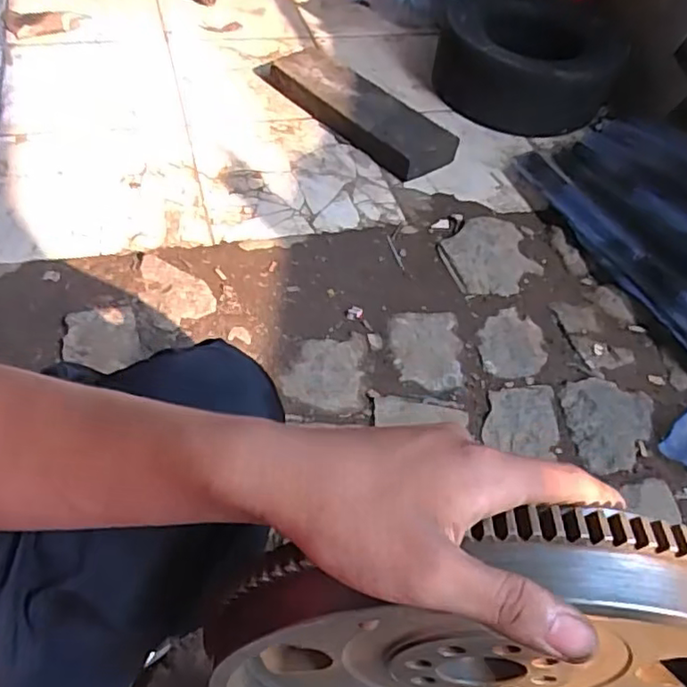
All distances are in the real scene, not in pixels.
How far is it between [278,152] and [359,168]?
18.6 centimetres

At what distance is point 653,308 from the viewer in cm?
115.9

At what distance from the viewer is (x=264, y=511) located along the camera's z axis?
23.9 cm

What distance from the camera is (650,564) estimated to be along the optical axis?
25.3cm

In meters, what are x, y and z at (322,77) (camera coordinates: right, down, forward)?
(-0.053, -0.638, 1.477)

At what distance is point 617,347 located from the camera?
3.664 feet

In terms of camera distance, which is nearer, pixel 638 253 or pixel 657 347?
pixel 657 347

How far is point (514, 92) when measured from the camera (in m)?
1.470

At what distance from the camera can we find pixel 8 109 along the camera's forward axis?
129.0 cm

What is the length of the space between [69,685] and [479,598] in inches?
11.21

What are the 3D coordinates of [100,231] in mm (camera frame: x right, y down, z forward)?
(-454, -209, 1118)

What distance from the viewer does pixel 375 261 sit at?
1204 millimetres

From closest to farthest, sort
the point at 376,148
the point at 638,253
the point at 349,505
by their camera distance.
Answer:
1. the point at 349,505
2. the point at 638,253
3. the point at 376,148

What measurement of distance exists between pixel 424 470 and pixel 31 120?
1.362 m

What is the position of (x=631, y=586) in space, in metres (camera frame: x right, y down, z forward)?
(0.112, 0.095, 0.247)

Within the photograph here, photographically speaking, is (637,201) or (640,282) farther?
(637,201)

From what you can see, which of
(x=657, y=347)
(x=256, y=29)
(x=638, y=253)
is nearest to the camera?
(x=657, y=347)

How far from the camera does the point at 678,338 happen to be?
1117 millimetres

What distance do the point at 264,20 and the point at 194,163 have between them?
692mm

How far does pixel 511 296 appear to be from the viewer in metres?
1.174

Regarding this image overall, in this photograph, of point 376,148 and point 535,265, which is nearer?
point 535,265

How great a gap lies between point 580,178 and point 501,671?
125.8cm

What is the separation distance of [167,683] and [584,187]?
1.245 meters
